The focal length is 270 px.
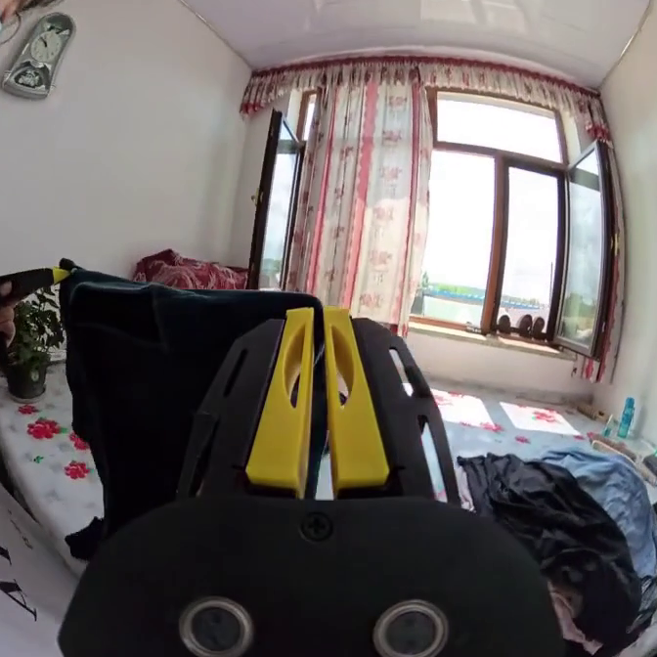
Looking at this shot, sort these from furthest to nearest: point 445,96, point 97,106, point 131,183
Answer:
point 445,96 > point 131,183 > point 97,106

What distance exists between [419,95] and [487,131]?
0.724 metres

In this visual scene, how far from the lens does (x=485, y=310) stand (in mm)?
2260

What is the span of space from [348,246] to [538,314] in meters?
1.888

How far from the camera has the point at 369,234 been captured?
7.402 ft

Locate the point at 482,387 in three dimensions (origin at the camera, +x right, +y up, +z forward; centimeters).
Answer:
(137.4, -53.1, 222.4)

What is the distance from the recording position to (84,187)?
1172mm

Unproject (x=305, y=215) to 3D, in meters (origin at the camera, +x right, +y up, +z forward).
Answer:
(-0.199, 1.027, 2.369)

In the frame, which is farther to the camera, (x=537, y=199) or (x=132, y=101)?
(x=537, y=199)

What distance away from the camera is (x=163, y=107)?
1.480 m

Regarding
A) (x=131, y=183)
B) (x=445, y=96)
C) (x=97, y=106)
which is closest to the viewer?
(x=97, y=106)

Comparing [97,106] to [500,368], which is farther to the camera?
[500,368]

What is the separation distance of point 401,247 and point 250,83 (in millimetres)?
2490

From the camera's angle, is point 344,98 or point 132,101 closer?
point 132,101

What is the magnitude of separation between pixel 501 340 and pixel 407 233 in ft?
4.079

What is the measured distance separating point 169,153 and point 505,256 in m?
3.025

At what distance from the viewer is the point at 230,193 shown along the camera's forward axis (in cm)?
251.8

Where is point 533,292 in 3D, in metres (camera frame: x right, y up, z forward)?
(1.902, 0.301, 2.144)

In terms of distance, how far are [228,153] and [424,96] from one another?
199.3 cm

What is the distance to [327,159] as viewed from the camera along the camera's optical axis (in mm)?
2219

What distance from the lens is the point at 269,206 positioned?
82.22 inches

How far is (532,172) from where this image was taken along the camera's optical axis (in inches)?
75.77

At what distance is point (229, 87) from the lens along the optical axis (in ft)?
6.578
